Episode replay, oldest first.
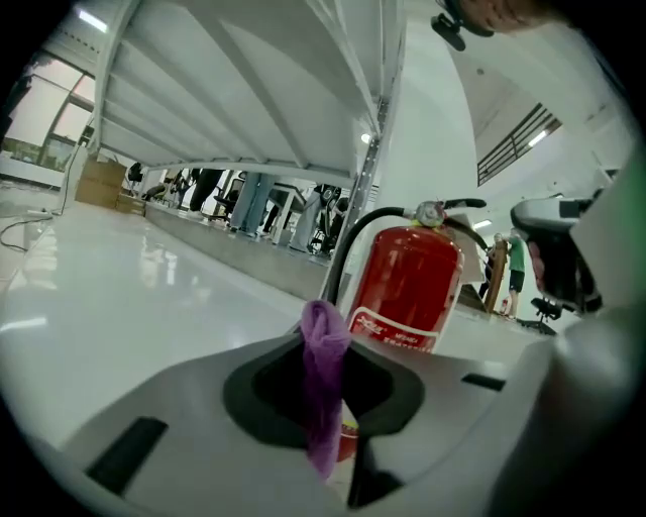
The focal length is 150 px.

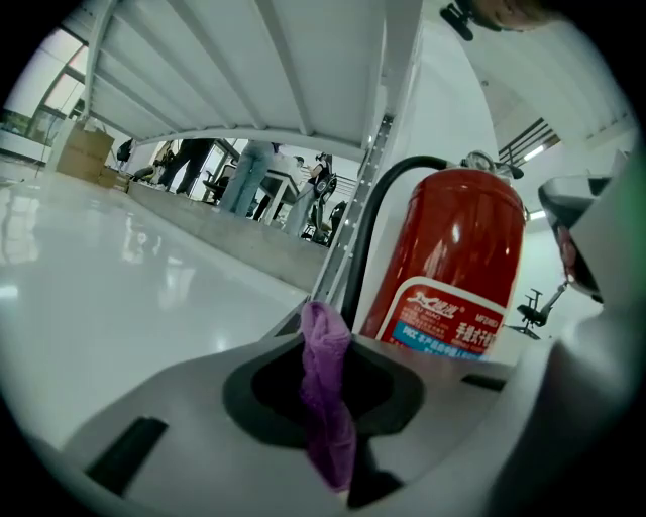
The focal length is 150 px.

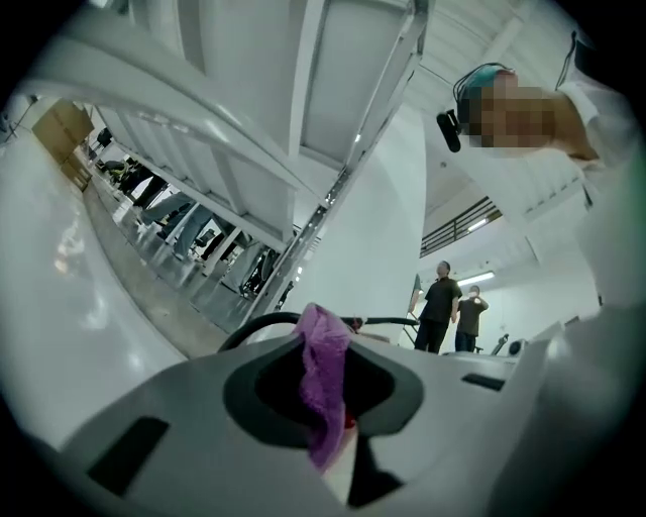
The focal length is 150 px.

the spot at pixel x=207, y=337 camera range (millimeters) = 306
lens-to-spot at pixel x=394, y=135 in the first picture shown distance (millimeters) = 268
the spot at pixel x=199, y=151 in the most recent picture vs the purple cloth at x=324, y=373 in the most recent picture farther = spot at pixel x=199, y=151 in the most recent picture
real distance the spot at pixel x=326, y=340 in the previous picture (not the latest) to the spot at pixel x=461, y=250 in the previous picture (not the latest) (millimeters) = 106
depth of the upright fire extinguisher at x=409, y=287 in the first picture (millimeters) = 140
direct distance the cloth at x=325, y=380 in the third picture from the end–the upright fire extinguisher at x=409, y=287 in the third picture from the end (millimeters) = 114
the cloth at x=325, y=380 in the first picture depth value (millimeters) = 83
